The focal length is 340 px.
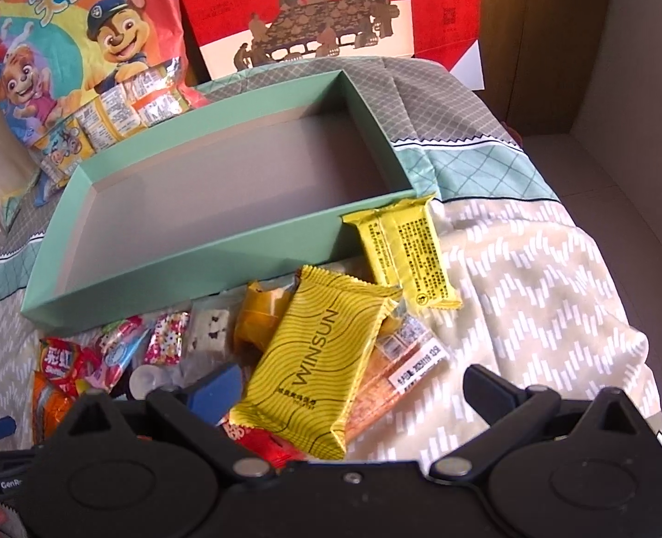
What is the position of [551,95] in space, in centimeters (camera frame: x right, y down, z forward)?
(77.6, -63.6, 93.3)

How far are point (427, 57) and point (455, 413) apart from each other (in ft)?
2.011

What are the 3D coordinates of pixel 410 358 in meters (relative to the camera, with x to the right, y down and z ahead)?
(0.048, 0.054, 0.200)

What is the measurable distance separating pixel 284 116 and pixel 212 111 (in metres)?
0.093

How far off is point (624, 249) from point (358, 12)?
1.013 metres

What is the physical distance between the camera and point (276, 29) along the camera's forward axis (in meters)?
0.453

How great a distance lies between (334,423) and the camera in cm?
16.1

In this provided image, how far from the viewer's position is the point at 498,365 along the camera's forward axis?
0.217 meters

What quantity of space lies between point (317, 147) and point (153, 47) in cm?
30.9

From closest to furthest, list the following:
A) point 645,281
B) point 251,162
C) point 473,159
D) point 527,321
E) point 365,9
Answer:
point 527,321, point 473,159, point 251,162, point 365,9, point 645,281

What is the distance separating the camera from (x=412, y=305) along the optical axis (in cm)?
23.4

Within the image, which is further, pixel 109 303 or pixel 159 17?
pixel 159 17

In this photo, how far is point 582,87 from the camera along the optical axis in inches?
35.30

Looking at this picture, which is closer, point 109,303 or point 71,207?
point 109,303

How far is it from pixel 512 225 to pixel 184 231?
307 millimetres

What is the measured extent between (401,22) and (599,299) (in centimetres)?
52.5

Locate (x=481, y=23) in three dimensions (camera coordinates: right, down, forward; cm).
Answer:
(39.3, -67.5, 69.5)

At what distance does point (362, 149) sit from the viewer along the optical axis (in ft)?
1.156

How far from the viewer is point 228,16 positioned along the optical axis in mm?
415

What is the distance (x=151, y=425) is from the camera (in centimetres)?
7.7

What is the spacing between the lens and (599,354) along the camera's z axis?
205 millimetres

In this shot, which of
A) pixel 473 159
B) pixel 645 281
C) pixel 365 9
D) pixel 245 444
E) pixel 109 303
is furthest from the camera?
pixel 645 281

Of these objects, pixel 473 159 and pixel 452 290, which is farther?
pixel 473 159
